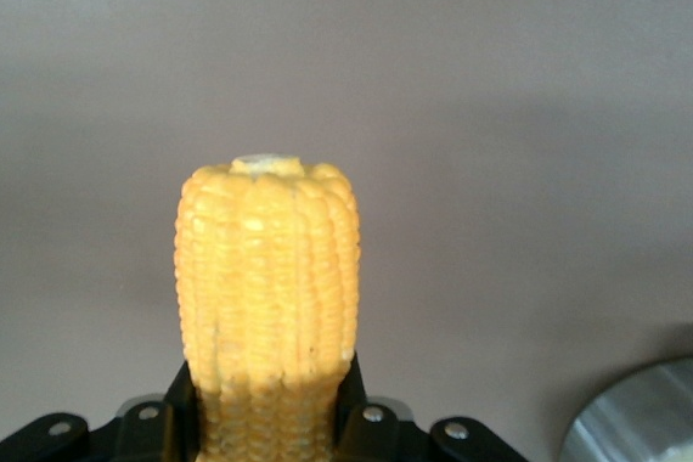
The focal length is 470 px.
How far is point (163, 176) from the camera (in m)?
0.395
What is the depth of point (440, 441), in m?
0.104
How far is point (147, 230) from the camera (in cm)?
41.3
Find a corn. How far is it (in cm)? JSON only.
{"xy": [268, 251], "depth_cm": 11.1}
